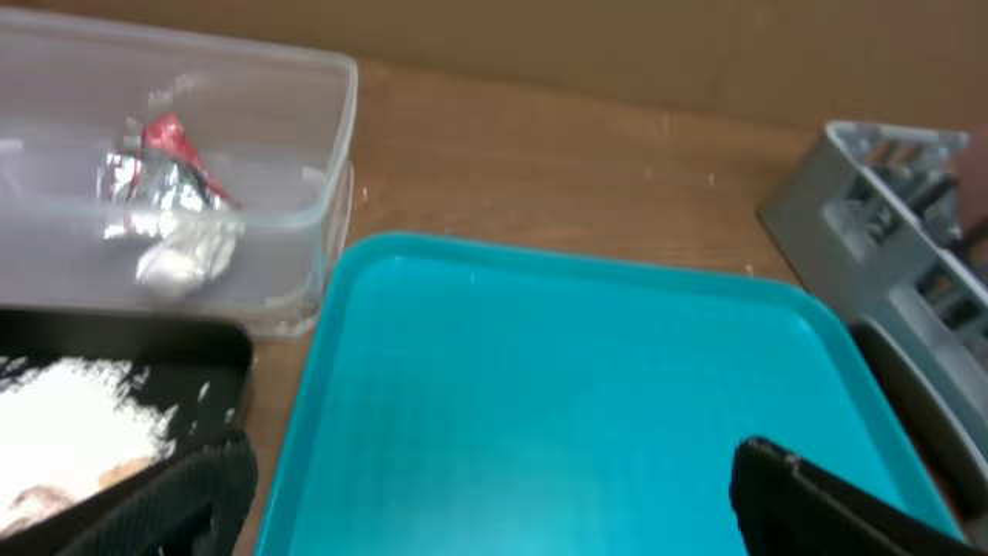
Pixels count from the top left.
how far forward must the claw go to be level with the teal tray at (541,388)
20.2 centimetres
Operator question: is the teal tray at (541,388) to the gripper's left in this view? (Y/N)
N
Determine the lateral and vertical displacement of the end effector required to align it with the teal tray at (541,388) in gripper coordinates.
right: 3.1 centimetres, then down: 14.4 centimetres
